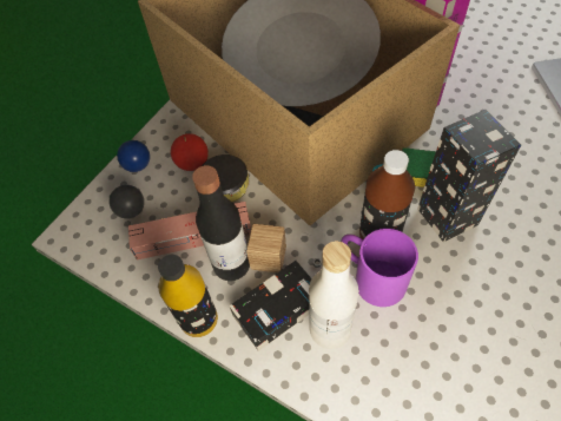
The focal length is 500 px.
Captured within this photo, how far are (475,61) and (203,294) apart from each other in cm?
72.6

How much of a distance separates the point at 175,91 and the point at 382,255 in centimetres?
49.0

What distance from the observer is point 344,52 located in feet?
2.59

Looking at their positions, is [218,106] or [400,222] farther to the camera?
[218,106]

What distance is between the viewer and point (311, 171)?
70.4cm

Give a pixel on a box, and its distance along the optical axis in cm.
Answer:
(466, 173), 65.8 cm

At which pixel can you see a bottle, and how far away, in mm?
(388,196), 676 mm

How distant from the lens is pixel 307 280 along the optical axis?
2.377ft

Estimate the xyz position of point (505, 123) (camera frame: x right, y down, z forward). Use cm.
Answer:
(40.6, -15.7, 91.7)

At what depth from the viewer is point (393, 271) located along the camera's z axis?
764 mm

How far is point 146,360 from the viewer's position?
1535mm

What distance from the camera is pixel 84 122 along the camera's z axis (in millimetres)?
2101

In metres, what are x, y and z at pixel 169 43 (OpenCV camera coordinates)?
(-0.180, -0.271, 0.816)

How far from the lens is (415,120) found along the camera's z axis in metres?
0.85

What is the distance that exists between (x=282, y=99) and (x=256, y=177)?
17.2cm

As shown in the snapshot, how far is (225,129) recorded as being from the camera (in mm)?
852

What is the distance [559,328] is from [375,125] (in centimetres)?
38.7
